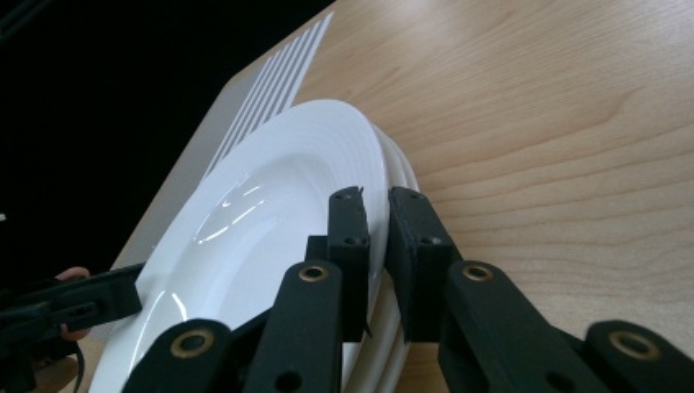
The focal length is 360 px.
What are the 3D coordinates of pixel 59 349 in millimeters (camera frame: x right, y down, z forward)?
(-178, 95, 220)

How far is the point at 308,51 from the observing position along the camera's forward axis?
1.478 ft

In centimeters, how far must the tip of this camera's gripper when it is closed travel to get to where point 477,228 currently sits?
6.2

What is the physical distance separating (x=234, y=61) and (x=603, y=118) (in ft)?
4.44

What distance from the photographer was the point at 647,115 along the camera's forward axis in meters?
0.13

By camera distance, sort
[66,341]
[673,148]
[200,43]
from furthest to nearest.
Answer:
[200,43] → [66,341] → [673,148]

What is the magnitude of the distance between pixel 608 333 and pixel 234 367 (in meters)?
0.06

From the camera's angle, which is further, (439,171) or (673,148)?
(439,171)

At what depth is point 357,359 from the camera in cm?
8.9

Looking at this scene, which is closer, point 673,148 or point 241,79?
point 673,148

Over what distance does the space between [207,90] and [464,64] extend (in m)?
1.21

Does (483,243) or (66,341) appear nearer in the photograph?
(483,243)

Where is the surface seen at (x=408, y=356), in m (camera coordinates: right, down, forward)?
(0.023, 0.059, 0.132)

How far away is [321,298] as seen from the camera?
0.210ft

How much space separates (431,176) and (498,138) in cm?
3.7

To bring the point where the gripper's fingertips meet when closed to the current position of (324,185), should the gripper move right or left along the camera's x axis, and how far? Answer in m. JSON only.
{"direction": "left", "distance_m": 0.019}

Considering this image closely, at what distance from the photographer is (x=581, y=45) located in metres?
0.17

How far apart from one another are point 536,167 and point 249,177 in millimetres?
160

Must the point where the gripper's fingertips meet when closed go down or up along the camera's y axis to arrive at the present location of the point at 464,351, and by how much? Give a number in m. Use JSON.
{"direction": "down", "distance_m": 0.022}

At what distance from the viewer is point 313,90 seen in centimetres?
36.4

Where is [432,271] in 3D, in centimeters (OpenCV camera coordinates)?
(1.9, 1.6, 7.6)

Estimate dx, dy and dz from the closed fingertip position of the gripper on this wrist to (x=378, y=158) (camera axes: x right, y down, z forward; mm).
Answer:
(2, -22, 9)

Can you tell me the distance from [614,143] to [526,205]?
0.126ft

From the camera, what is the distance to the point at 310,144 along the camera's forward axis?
7.29 inches

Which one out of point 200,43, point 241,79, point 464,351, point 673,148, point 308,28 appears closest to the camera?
point 464,351

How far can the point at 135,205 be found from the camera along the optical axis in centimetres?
112.7

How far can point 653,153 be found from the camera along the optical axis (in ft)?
0.40
